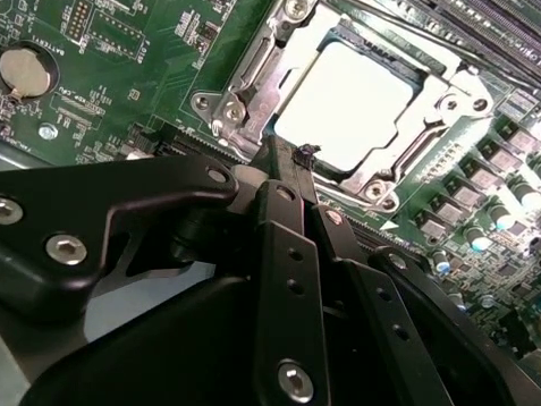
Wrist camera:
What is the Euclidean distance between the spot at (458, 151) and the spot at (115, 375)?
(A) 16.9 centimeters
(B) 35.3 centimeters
A

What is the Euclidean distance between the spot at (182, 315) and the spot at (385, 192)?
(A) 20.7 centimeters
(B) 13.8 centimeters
B

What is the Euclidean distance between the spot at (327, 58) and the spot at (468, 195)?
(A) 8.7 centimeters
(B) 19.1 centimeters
A

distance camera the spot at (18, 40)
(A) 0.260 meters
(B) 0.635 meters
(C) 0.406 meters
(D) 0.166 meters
D

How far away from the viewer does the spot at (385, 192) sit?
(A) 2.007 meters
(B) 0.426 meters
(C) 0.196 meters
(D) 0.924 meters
C

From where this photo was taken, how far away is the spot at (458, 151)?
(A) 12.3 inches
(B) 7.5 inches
B

